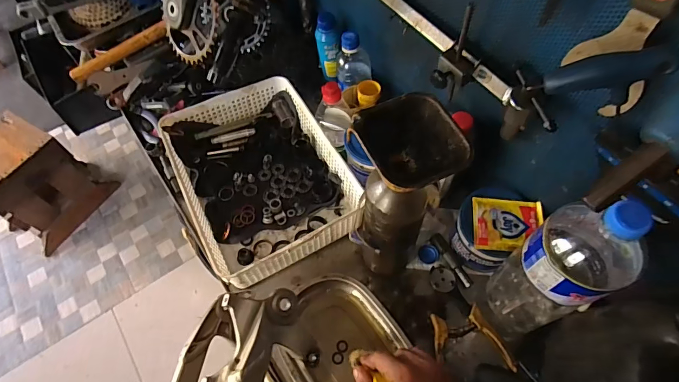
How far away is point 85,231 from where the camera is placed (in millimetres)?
1590

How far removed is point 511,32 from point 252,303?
0.41 metres

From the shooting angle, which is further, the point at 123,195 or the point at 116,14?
the point at 123,195

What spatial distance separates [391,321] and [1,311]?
1616mm

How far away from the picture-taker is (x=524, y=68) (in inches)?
17.19

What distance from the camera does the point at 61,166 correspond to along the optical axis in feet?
4.74

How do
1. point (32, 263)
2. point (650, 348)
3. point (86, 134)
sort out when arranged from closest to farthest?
1. point (650, 348)
2. point (32, 263)
3. point (86, 134)

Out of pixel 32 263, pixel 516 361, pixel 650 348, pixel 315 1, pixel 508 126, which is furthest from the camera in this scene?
pixel 32 263

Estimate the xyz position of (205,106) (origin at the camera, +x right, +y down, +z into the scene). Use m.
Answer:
(-0.241, -0.152, 0.691)

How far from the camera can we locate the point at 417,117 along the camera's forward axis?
0.39 meters

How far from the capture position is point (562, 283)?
377 mm

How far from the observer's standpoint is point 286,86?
731 millimetres

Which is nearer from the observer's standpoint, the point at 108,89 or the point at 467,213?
the point at 467,213

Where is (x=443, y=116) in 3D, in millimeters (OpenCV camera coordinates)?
(100, -71, 369)

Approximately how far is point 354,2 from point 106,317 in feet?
4.63

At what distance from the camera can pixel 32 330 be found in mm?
1408

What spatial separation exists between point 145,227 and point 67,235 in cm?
31.2

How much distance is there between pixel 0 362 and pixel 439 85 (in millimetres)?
1727

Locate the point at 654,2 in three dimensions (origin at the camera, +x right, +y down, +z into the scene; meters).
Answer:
(0.244, -0.146, 0.298)

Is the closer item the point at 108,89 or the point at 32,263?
the point at 108,89

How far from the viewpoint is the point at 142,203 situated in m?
1.66

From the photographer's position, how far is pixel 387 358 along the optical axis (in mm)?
436

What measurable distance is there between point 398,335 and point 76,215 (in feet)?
5.20
